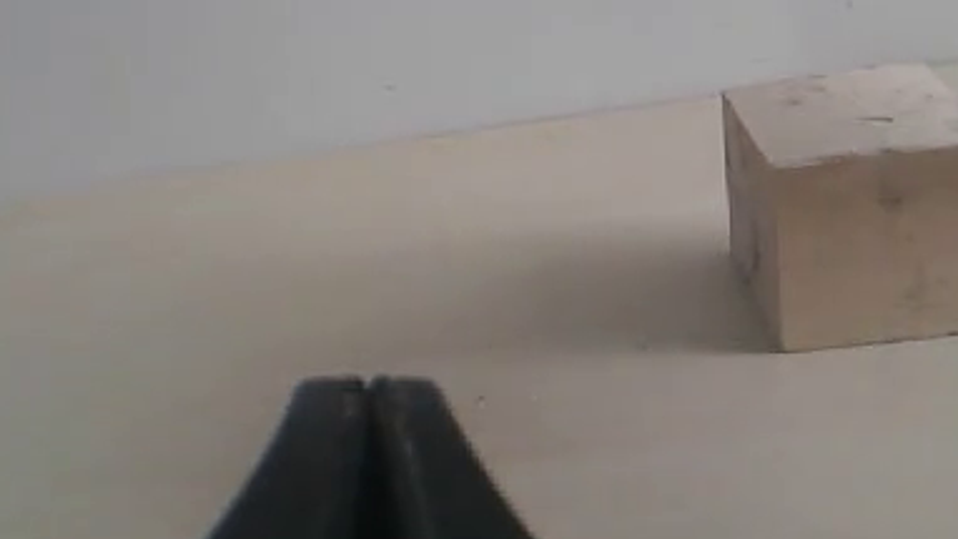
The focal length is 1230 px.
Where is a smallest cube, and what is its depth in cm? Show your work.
Location: (863, 176)
Edges: (855, 74), (882, 341)
Apparent size = √((882 - 855)² + (341 - 74)²) = 268 px
Real size ≈ 10.0 cm
Distance from the camera = focal length · real size / apparent size = 1230 · 10.0 / 268 = 45.9 cm
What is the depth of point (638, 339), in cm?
48.0
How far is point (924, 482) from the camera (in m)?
0.388
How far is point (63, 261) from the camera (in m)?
0.638
